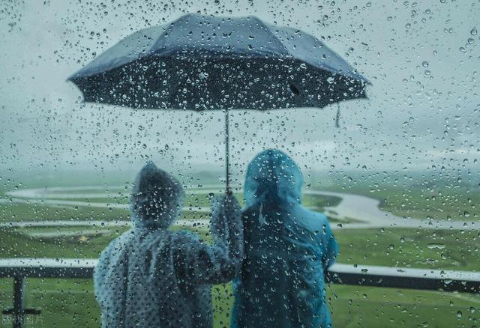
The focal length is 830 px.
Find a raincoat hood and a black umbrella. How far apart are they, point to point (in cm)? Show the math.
Raincoat hood: at (155, 198), depth ≈ 335.9 cm
Black umbrella: at (219, 68), depth ≈ 330.4 cm
Gap in the image plane ≈ 58.0 cm
Depth gap = 335.9 − 330.4 = 5.5 cm
Total distance = √(gap in the image plane² + depth gap²) = √(58.0² + 5.5²) = 58.3 cm
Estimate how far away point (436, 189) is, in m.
3.03
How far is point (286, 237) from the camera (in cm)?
328.4
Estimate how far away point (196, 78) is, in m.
3.35
